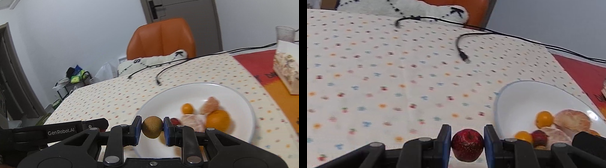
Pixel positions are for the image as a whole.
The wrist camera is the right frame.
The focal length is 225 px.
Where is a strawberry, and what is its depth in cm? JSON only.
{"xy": [467, 144], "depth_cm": 14.2}
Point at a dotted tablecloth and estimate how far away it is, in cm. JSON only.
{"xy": [321, 72], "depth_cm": 24.4}
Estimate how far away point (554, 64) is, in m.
0.52
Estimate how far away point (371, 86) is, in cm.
25.9
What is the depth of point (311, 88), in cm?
21.7
